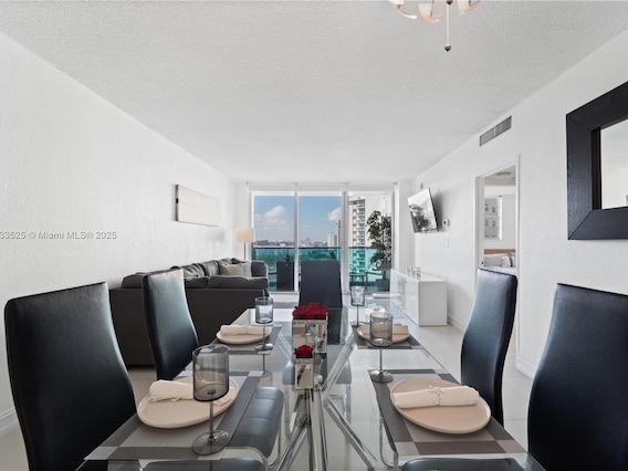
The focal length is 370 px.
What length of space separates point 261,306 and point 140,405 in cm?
91

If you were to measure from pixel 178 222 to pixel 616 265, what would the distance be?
481cm

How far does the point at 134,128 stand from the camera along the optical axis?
4035mm

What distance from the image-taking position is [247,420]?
1.11m

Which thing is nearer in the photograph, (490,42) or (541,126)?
(490,42)

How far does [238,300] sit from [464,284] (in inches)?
116

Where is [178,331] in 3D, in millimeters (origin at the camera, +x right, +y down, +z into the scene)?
(-733, 520, 2019)

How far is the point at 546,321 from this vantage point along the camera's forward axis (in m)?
3.00

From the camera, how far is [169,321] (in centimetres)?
194

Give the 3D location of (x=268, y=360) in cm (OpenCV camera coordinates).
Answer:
(-20, 56, 165)

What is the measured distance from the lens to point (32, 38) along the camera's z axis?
2.48 meters

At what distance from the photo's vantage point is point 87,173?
3286 millimetres

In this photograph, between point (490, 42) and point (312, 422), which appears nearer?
point (312, 422)

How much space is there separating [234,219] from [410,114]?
17.1 feet

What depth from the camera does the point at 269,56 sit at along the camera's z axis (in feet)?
8.60

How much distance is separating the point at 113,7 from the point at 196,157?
3.72 m

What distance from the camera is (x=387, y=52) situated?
2.52 m

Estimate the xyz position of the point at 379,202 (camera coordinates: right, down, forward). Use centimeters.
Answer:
(154, -76, 844)

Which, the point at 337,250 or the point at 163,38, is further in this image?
the point at 337,250

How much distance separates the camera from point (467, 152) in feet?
15.7

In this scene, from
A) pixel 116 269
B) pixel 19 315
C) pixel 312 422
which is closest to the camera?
pixel 19 315

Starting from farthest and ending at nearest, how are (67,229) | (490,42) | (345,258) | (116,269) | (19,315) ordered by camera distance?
(345,258) → (116,269) → (67,229) → (490,42) → (19,315)

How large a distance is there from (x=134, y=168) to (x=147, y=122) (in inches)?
21.2
